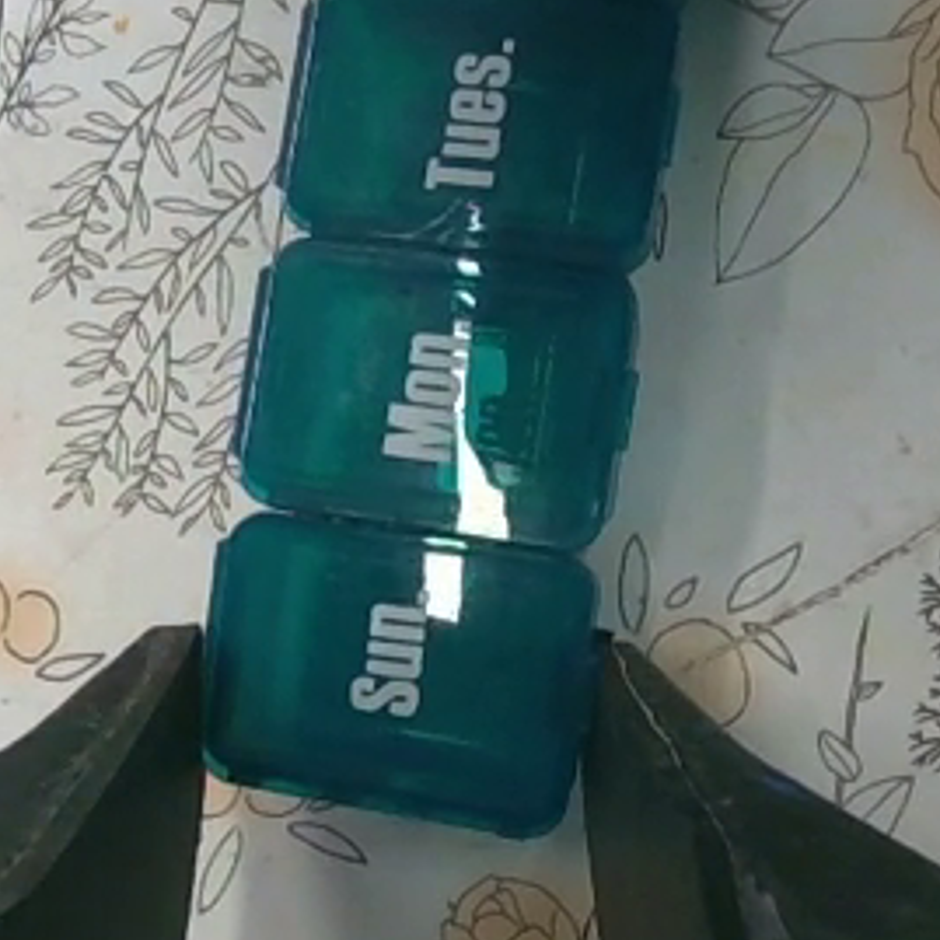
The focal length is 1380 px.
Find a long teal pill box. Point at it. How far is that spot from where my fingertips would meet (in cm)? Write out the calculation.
Where the fingertips would meet: at (396, 668), depth ≈ 14.9 cm
Long teal pill box: at (393, 672), depth ≈ 13.9 cm
Forward = object depth − fingertip depth = 13.9 − 14.9 = -1.0 cm
Right of the fingertips ≈ 0.0 cm
Down from the fingertips ≈ -0.1 cm
Distance = √(forward² + right² + down²) = √((-1.0)² + 0.0² + (-0.1)²) = 1.0 cm
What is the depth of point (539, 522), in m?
0.14
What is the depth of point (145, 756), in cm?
11.2
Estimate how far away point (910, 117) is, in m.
0.16
